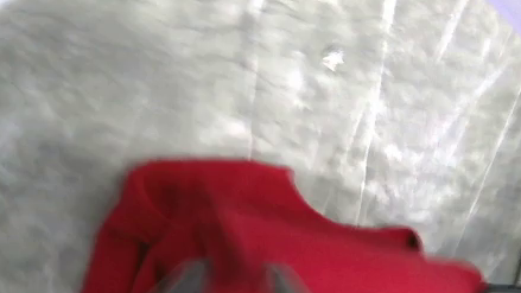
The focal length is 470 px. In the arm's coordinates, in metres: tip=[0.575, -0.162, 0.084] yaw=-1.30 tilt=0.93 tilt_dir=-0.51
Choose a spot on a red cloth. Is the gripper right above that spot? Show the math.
Red cloth: pixel (236, 214)
Spot straight below the gripper: (153, 235)
Offset right in the image: about 0.034 m
Offset up in the image: about 0.005 m
Image right, in the arm's axes = (cos(yaw), sin(yaw)) = (cos(-1.30), sin(-1.30)) = (0.267, -0.964)
Image up, in the arm's axes = (-sin(yaw), cos(yaw)) = (0.964, 0.267)
Move = offset right * image right + offset up * image up = 0.034 * (0.267, -0.964) + 0.005 * (0.964, 0.267) = (0.014, -0.031) m
New position = tip + move = (0.575, -0.162) + (0.014, -0.031) = (0.589, -0.193) m
Length of the move = sqrt(0.014^2 + (-0.031)^2) = 0.034 m
Lined up (within 0.02 m)? 0.034 >= 0.02, so no
